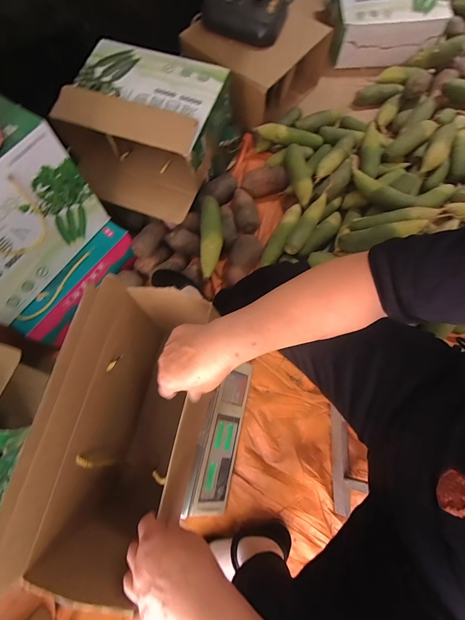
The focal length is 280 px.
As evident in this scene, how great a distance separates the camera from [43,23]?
71.7 centimetres

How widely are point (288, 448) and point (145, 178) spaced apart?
0.79 metres

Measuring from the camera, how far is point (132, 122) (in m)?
0.64

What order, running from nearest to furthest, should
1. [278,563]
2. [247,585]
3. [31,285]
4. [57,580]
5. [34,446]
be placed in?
1. [34,446]
2. [57,580]
3. [247,585]
4. [278,563]
5. [31,285]

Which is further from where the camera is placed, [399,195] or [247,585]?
[399,195]

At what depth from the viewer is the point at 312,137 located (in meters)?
0.94

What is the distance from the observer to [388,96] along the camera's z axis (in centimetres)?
103.2

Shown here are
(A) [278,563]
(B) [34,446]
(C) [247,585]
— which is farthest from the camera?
(A) [278,563]

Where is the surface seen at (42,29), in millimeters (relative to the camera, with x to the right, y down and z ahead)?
(-485, -719, 726)

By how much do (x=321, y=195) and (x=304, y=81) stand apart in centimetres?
57.2

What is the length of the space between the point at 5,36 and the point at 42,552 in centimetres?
111.8

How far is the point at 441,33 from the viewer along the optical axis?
40.00 inches

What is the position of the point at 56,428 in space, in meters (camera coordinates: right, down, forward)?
(-0.194, 0.131, 0.314)

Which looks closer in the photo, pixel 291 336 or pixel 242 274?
pixel 291 336

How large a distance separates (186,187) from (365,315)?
2.063ft

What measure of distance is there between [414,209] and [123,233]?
72.9cm

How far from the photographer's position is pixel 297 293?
0.926 feet

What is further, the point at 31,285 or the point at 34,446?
the point at 31,285

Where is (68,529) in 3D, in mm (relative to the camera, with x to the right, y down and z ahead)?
(-228, 306, 395)

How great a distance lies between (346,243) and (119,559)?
775 mm

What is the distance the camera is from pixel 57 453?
31.5 centimetres

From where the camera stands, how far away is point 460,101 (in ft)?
3.16

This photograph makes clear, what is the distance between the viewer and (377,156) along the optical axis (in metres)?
0.89
